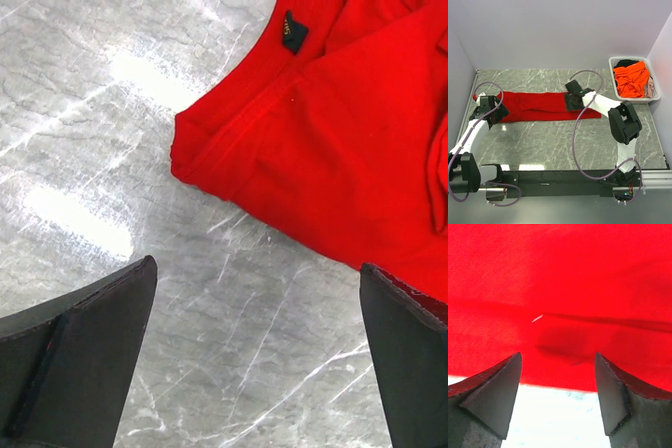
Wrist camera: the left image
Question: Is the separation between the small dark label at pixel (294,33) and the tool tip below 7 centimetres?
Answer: nope

